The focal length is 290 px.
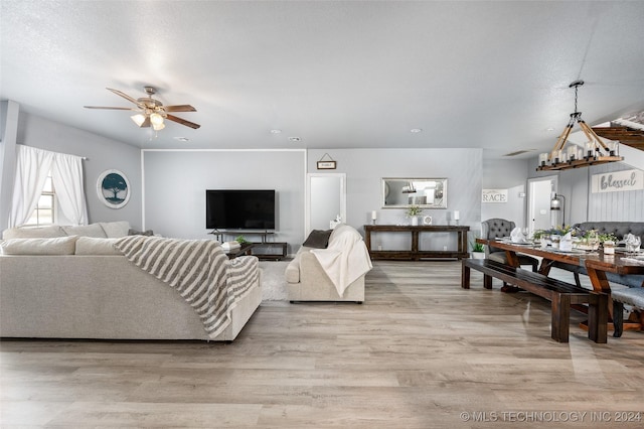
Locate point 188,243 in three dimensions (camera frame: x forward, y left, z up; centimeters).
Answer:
(236, 110, -24)

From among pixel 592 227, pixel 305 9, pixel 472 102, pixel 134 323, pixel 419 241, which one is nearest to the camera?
pixel 305 9

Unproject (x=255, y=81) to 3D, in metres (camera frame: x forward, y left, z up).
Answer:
(3.11, 0.73, 1.45)

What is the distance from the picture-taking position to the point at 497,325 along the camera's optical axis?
110 inches

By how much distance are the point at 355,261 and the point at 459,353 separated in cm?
146

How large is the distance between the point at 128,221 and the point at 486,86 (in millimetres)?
7008

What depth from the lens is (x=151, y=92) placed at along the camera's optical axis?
3236 mm

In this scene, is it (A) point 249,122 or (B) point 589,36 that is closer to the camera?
(B) point 589,36

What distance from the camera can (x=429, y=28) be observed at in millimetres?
2193

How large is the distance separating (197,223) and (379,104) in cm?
508

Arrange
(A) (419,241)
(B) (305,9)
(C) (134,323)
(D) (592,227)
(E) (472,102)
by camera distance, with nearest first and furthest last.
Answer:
(B) (305,9)
(C) (134,323)
(E) (472,102)
(D) (592,227)
(A) (419,241)

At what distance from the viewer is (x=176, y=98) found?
3.57 meters

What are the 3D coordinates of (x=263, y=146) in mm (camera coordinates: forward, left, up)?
(6410, 1316, 1518)

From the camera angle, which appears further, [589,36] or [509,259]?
[509,259]

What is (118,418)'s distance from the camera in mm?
1561

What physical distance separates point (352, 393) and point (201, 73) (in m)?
3.13

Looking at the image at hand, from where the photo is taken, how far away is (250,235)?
21.8 ft

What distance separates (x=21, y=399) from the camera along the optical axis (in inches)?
68.2

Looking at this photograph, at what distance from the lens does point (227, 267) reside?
2.39 meters

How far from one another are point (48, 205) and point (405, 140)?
6.47 metres

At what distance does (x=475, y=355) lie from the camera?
2.21 m

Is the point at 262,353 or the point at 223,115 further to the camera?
the point at 223,115

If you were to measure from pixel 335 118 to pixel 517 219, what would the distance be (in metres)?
6.94
